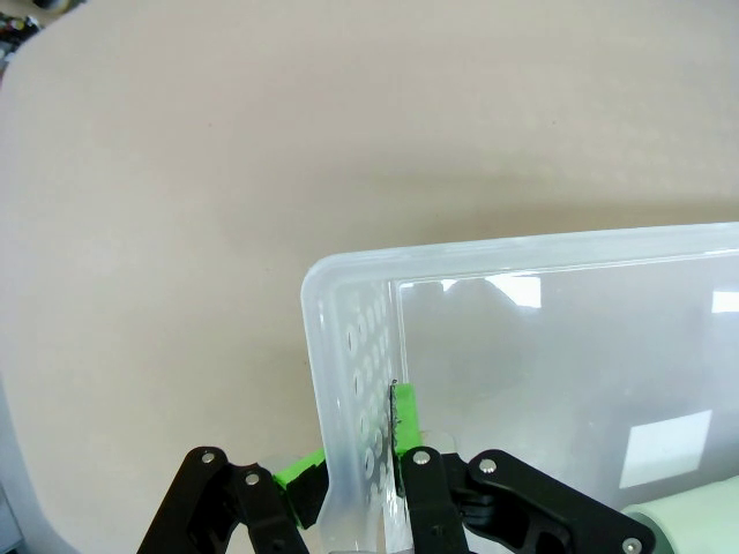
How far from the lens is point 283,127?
209mm

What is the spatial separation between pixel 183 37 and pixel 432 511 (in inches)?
10.91

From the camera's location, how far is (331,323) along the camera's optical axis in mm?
114

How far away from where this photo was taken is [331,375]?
11.4 cm

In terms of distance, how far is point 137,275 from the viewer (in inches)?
9.17

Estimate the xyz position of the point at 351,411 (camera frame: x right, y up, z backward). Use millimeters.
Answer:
(-3, -36, -116)

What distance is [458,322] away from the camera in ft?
0.617

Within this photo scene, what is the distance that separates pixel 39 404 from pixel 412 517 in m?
0.336

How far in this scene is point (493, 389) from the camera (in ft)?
0.620

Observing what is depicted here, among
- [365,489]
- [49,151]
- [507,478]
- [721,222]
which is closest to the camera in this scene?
[507,478]

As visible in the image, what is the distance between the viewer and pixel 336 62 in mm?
202

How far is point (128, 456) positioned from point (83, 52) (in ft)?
0.987

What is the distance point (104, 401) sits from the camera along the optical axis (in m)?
0.249

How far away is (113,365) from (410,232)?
0.687 ft

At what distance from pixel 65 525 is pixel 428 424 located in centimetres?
36.6

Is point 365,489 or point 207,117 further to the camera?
point 207,117

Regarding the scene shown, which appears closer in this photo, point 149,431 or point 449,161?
point 449,161

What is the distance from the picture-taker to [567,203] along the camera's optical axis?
18.9cm

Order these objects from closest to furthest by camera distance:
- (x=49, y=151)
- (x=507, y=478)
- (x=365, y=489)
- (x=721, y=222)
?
(x=507, y=478), (x=365, y=489), (x=721, y=222), (x=49, y=151)

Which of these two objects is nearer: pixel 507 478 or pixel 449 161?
pixel 507 478

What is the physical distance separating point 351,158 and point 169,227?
11.4cm

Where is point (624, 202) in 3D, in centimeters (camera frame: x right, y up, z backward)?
(13.6, 4.3, -18.3)

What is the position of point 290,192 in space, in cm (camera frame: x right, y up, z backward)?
(-3.6, 4.9, -21.2)
